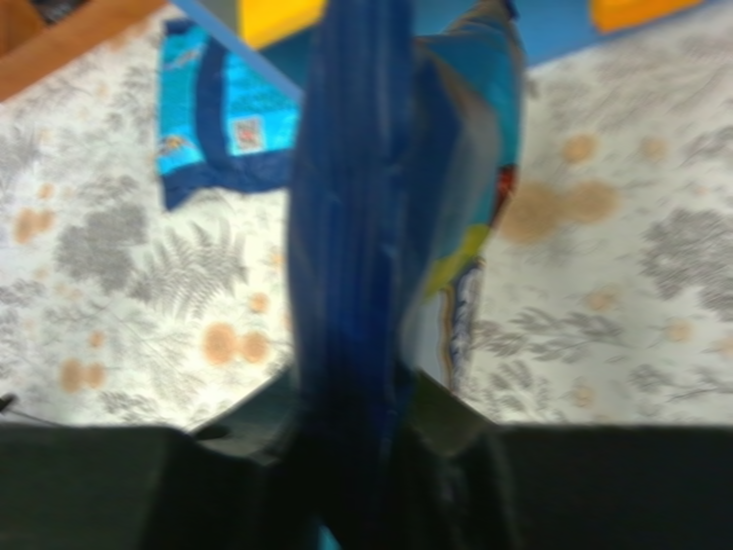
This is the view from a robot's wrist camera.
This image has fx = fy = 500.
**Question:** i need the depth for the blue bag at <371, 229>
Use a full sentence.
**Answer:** The camera sees the blue bag at <371, 229> at a depth of 7.1 cm.

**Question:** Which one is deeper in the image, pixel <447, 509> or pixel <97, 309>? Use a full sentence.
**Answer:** Of the pair pixel <97, 309> and pixel <447, 509>, the one farther out is pixel <97, 309>.

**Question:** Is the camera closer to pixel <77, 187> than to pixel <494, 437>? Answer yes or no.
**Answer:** No.

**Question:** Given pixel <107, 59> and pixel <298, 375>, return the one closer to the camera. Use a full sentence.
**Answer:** When pixel <107, 59> and pixel <298, 375> are compared by distance to the camera, the closer is pixel <298, 375>.

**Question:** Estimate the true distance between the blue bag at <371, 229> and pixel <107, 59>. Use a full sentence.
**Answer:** As the crow flies, the blue bag at <371, 229> to pixel <107, 59> is 66.2 cm.

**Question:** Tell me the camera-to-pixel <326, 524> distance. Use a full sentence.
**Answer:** Relative to the camera, pixel <326, 524> sits at a depth of 9.0 cm.

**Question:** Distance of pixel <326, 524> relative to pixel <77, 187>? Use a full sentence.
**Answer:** Measured in 3D, the distance from pixel <77, 187> to pixel <326, 524> is 61.8 cm.

